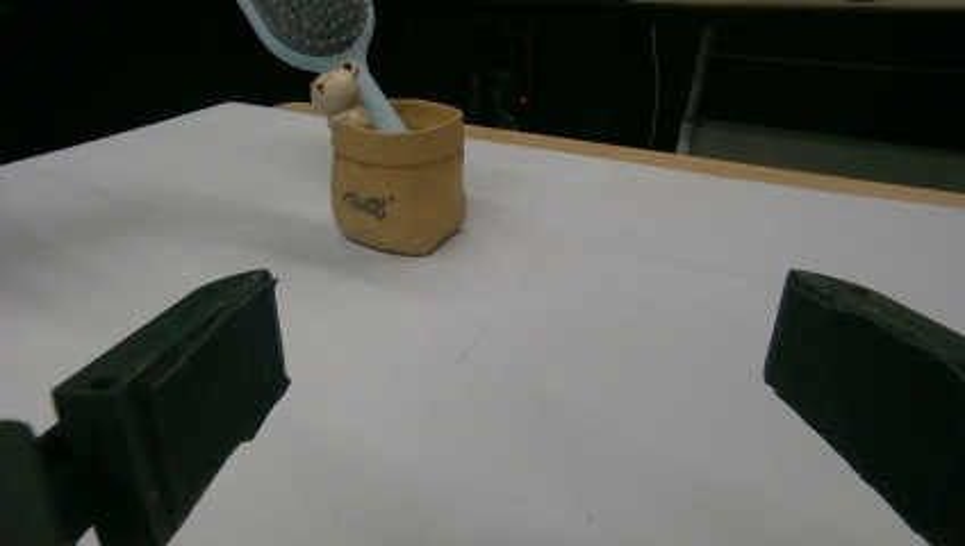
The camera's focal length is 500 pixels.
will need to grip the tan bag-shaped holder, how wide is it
3.0 inches

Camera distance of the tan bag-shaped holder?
10.7 inches

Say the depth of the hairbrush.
11.0 inches

